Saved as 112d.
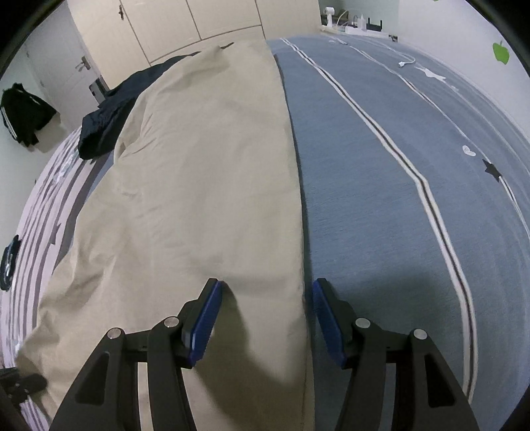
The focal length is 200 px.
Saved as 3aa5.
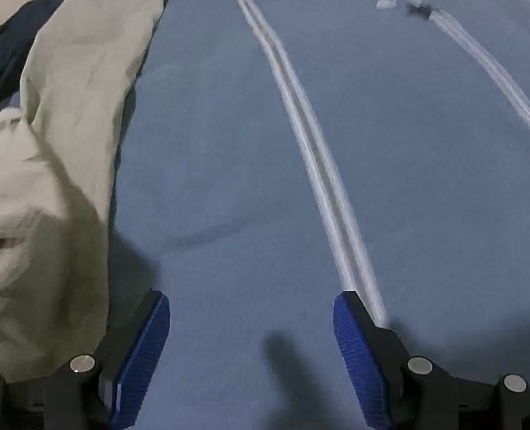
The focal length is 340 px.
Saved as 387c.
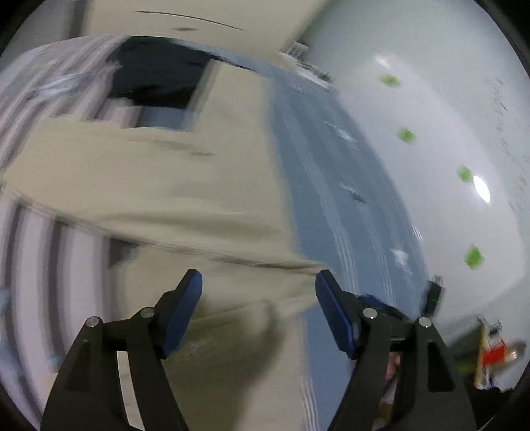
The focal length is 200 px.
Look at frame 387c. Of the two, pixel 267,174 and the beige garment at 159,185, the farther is pixel 267,174.
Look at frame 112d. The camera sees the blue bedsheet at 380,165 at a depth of 16.1 cm.
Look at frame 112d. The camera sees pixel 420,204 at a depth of 13.5 cm.
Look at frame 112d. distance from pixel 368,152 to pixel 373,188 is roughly 4.5 cm
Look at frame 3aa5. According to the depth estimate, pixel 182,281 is 21.0 cm from the camera.
